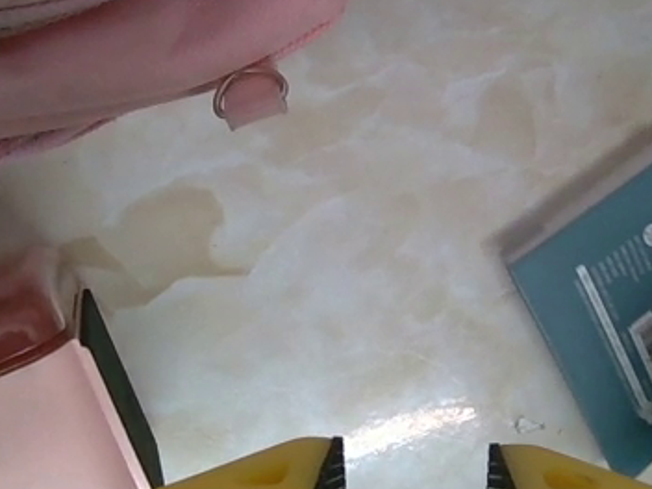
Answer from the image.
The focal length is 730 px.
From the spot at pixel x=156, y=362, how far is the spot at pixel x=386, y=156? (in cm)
About 8.2 cm
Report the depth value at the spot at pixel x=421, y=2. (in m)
About 0.201 m
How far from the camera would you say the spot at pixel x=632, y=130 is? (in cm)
About 22.8 cm
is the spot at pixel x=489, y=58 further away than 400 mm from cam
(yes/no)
No
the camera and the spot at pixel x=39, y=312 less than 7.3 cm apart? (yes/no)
No
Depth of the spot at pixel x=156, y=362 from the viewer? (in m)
About 0.195 m
